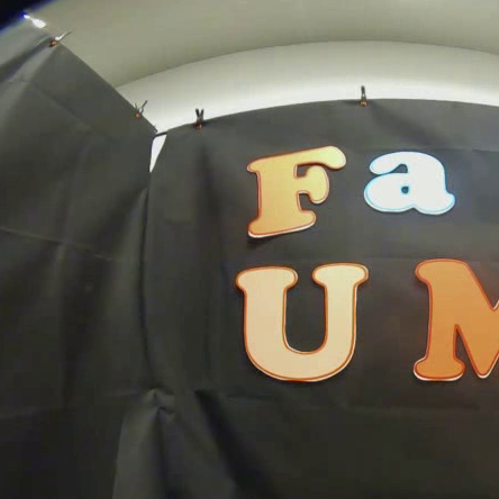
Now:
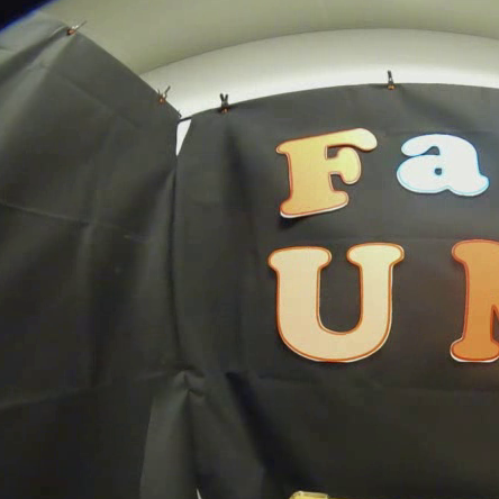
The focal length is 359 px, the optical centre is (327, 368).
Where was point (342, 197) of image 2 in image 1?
[309, 216]
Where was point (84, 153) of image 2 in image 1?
[60, 171]
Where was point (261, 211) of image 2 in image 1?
[231, 230]
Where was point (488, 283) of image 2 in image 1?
[451, 302]
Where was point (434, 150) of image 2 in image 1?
[402, 167]
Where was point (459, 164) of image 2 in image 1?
[426, 182]
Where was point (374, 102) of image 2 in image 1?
[346, 119]
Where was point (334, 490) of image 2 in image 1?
out of view
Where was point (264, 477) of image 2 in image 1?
[235, 492]
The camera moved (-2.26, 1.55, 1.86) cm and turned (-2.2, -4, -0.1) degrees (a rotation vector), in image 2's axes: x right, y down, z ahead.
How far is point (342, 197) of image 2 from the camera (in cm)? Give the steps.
In image 1: (309, 216)
Lens distortion: too large to triangulate
Estimated depth: about 78.0 cm
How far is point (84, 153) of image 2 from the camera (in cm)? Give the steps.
In image 1: (60, 171)
Lens distortion: too large to triangulate
Estimated depth: about 46.6 cm
